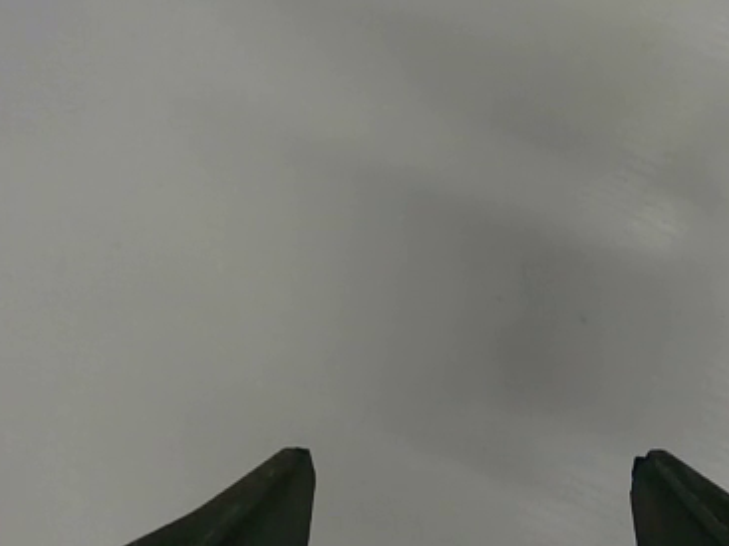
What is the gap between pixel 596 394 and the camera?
26.8cm

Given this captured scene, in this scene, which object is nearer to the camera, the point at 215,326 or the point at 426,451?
the point at 426,451

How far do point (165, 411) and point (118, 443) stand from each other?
31 millimetres

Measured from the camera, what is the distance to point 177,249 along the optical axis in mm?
334

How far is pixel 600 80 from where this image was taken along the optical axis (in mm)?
258

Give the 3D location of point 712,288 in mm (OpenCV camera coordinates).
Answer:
(116, 5, 249)

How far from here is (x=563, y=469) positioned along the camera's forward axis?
27.6 centimetres

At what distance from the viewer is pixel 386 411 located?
11.94 inches

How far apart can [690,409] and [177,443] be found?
214 millimetres

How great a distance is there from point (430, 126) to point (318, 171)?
0.154 feet

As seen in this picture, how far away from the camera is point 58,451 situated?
374 millimetres

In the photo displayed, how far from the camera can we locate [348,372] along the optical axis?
1.010 feet

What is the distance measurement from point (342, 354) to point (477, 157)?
0.092 meters

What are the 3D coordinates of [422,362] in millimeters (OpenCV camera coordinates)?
(22, 34, 295)

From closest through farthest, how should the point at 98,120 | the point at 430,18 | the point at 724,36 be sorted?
the point at 724,36 < the point at 430,18 < the point at 98,120

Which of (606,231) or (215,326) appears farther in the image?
(215,326)

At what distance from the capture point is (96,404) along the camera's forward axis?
0.361 metres

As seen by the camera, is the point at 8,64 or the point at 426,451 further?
the point at 8,64

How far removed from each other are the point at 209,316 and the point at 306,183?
7.0cm

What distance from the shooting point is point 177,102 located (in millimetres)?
326

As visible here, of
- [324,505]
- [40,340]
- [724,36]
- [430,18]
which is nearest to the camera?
[724,36]

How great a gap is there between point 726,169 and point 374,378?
148mm

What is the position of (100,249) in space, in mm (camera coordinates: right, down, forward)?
(-109, -9, 350)
